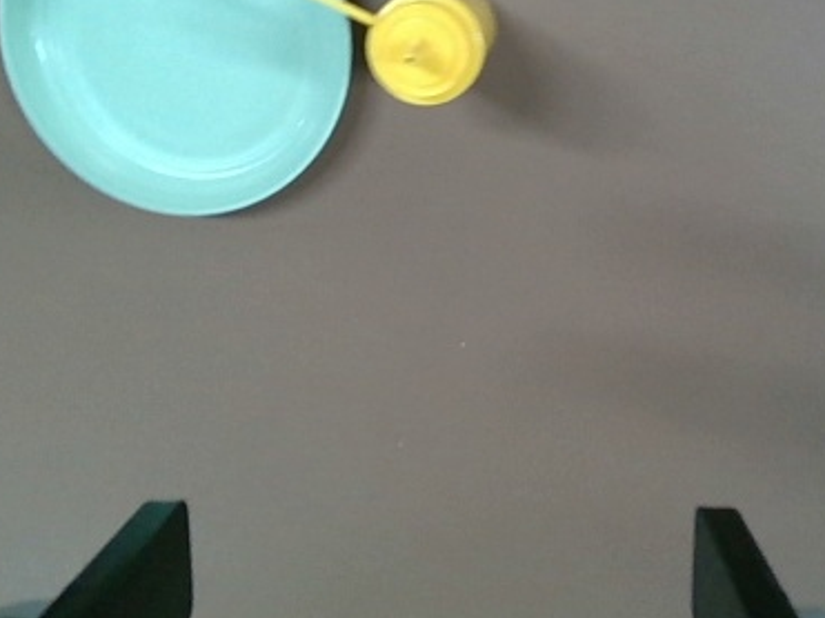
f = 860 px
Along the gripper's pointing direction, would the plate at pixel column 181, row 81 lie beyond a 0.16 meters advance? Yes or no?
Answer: yes
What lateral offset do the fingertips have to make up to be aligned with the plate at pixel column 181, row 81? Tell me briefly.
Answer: Just about 0.173 meters left.
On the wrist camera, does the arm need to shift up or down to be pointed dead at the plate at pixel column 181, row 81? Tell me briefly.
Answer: Up, as the camera sees it.
